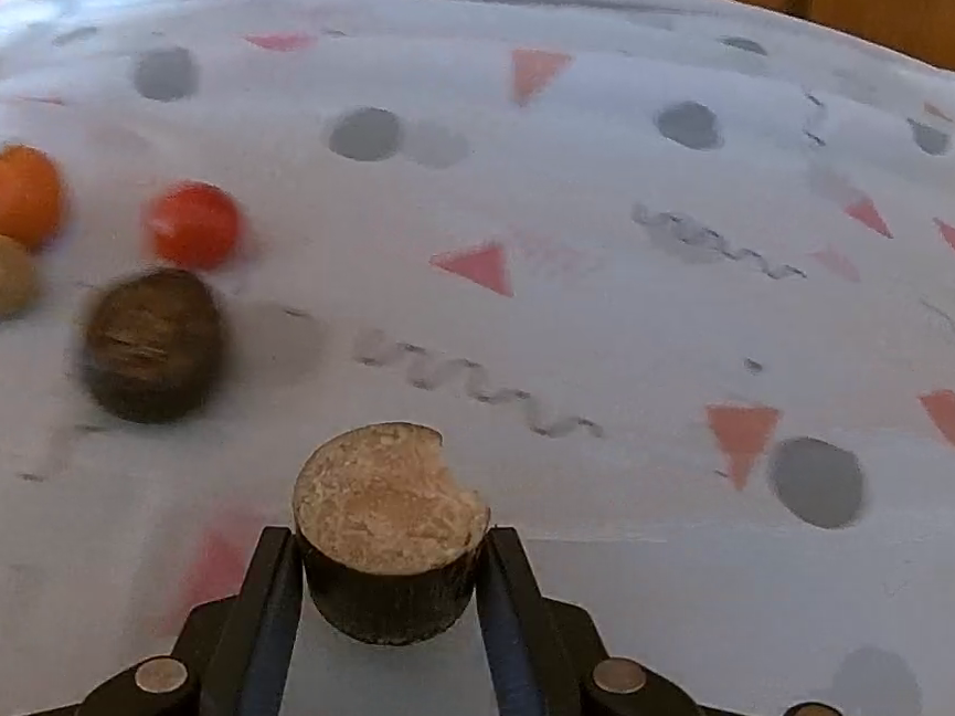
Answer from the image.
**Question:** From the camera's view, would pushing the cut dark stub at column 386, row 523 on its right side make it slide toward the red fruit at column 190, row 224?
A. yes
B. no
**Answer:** A

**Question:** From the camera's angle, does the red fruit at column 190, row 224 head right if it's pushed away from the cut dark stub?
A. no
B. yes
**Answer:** A

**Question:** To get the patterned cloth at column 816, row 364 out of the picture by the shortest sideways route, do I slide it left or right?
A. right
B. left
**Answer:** A

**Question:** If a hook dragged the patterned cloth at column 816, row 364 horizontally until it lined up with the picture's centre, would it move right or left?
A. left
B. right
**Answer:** A

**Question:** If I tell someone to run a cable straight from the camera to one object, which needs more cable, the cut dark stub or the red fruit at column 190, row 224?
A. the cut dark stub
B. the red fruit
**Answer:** B

